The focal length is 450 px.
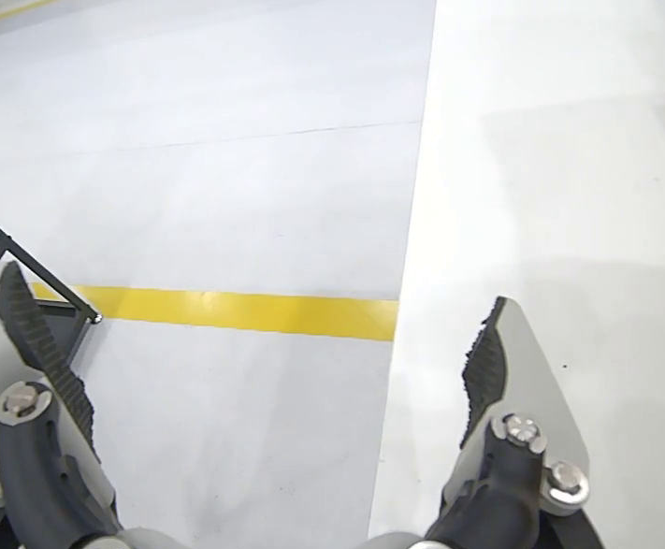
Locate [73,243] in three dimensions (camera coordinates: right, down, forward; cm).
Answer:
(-78.9, -9.6, 127.0)

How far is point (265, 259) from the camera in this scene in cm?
111.8

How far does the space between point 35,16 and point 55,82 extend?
1.114 meters

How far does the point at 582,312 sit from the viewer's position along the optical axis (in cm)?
22.7

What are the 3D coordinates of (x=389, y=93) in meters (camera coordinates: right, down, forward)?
(0.170, -0.541, 1.383)

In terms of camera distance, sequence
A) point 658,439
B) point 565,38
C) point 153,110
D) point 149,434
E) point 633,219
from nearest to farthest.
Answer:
point 658,439 < point 633,219 < point 565,38 < point 149,434 < point 153,110

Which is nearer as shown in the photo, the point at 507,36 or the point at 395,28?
the point at 507,36

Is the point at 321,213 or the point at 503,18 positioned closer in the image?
the point at 503,18

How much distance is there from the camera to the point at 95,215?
132.2 centimetres

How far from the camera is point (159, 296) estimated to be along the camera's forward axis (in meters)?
1.105

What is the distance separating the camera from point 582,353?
218 mm

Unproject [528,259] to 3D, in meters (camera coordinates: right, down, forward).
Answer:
(0.099, -0.008, 0.242)

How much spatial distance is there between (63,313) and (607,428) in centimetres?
118.7

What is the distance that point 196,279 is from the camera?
3.658 feet

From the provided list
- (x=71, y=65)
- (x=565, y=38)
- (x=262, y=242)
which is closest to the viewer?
(x=565, y=38)

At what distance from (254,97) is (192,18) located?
842 mm

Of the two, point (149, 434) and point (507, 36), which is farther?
point (149, 434)

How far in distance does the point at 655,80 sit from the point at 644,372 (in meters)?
0.183

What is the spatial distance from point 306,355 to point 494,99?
0.739 m

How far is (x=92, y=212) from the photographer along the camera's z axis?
133.0 cm

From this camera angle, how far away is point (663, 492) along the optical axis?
191 millimetres

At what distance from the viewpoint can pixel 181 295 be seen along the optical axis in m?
1.095

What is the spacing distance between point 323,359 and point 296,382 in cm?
7.4
